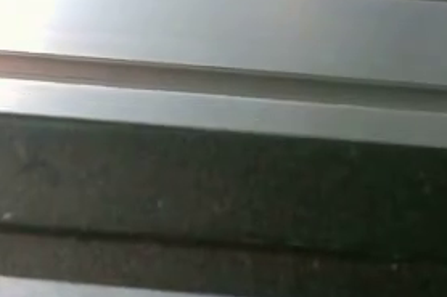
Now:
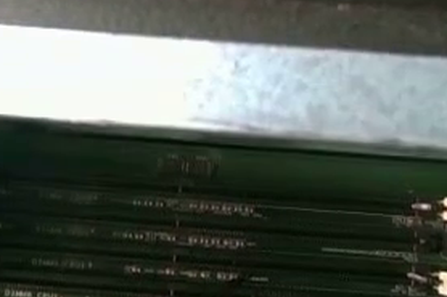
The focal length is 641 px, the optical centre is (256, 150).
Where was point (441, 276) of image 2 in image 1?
out of view
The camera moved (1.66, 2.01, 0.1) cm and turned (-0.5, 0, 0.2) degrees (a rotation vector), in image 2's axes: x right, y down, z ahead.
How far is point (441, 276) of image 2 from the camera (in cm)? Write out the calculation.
Match in image 1: out of view, so can't triangulate
Estimated depth ≈ 18.5 cm
